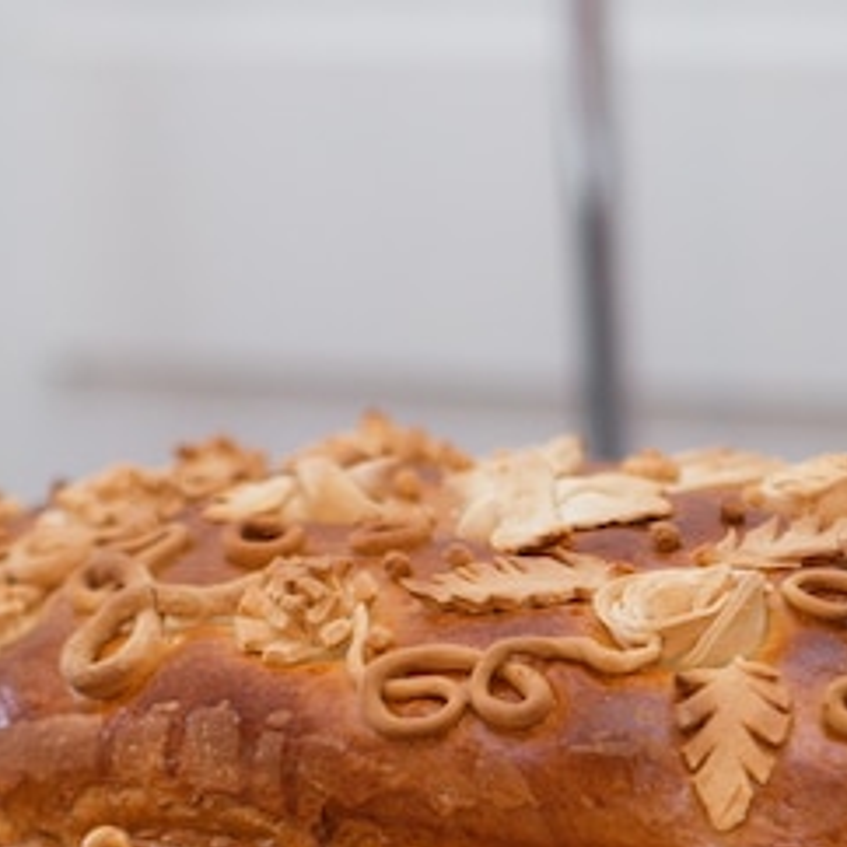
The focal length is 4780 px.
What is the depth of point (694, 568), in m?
1.136
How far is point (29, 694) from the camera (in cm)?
117.3
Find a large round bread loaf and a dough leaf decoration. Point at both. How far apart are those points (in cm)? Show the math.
Large round bread loaf: at (505, 824), depth ≈ 110.2 cm
Dough leaf decoration: at (516, 582), depth ≈ 113.8 cm
Gap in the image plane ≈ 5.7 cm
Depth gap = 113.8 - 110.2 = 3.6 cm
Straight-line distance = √(gap in the image plane² + depth gap²) = √(5.7² + 3.6²) = 6.7 cm
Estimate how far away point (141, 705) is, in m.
1.150
